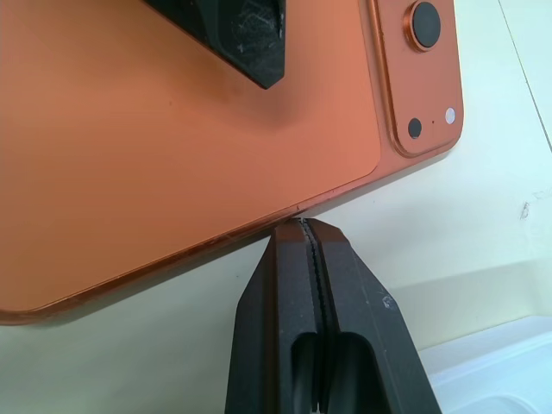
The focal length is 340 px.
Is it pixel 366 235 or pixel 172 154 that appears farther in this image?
pixel 366 235

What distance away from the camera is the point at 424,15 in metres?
0.11

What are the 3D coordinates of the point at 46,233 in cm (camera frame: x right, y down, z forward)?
(-4.7, 0.6, 7.1)

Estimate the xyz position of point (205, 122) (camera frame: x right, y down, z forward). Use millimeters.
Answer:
(-16, -21, 82)

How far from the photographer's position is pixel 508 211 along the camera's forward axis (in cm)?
14.7

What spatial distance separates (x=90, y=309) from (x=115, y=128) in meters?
0.04

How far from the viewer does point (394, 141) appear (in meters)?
0.11

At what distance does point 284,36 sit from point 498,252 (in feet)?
0.41

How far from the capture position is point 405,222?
0.12 metres

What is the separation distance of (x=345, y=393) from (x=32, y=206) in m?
0.07

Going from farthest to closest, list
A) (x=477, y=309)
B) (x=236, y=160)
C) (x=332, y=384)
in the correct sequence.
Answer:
(x=477, y=309) → (x=236, y=160) → (x=332, y=384)

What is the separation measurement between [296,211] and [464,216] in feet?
0.26

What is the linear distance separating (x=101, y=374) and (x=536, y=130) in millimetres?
206

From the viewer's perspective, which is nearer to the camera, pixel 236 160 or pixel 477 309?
pixel 236 160

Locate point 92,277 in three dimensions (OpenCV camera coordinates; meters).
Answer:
(-0.038, 0.015, 0.072)

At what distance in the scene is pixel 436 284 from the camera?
12.2cm

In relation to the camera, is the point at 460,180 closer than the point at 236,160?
No

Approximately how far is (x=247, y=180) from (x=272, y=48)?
0.03 m

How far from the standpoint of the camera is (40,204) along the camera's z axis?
0.07 m

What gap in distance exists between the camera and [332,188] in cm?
10.2

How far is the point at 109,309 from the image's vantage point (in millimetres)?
81

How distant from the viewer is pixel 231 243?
90 mm

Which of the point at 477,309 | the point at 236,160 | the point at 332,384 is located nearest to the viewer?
the point at 332,384
